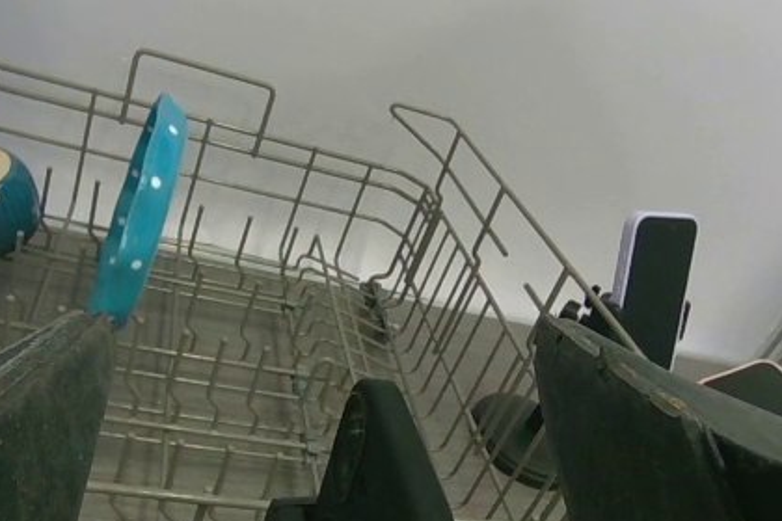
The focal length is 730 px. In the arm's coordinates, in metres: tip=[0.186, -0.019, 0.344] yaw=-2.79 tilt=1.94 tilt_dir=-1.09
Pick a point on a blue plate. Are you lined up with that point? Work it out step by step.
Blue plate: at (140, 213)
Going straight down, the gripper lands: below the picture
Gap right in the picture ≈ -0.075 m
Gap up in the picture ≈ 0.308 m
Picture right, in the arm's axes = (cos(yaw), sin(yaw)) = (cos(-2.79), sin(-2.79)) = (-0.939, -0.344)
Picture up, in the arm's axes = (-sin(yaw), cos(yaw)) = (0.344, -0.939)
Move = gap right · picture right + gap up · picture up = -0.075 · (-0.939, -0.344) + 0.308 · (0.344, -0.939) = (0.176, -0.263) m
New position = tip + move = (0.186, -0.019) + (0.176, -0.263) = (0.362, -0.282) m
Distance to move = √(0.176² + (-0.263)²) = 0.316 m
Lined up (within 0.02 m)? 0.316 ≥ 0.02, so no
